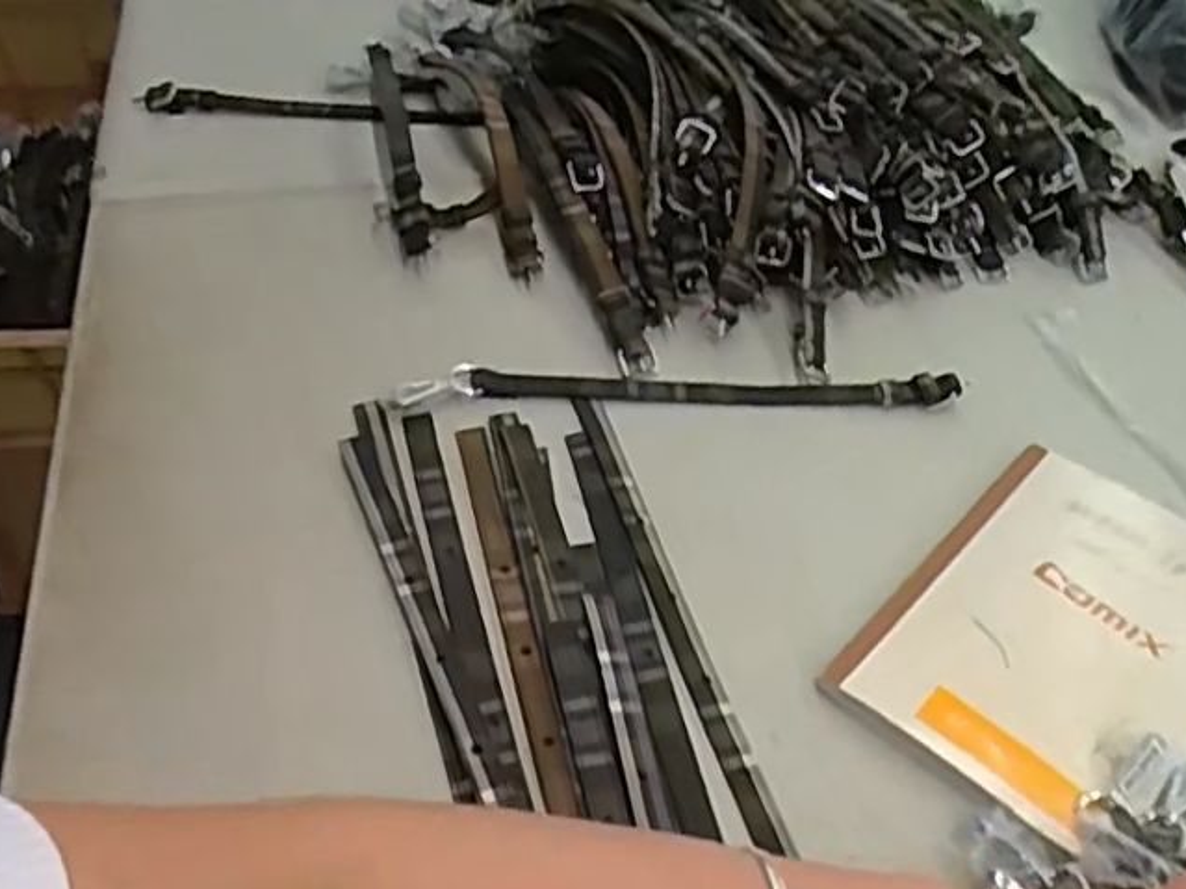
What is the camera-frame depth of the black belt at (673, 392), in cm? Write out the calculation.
Opposite edges: (401, 388), (960, 385)
Actual span parallel to the image plane ≈ 32.2 cm
Apparent span = √((960 - 401)² + (388 - 385)²) = 559 px
Focal length ≈ 1110 px
Depth = focal length · actual span / apparent span = 1110 · 32.2 / 559 = 63.9 cm
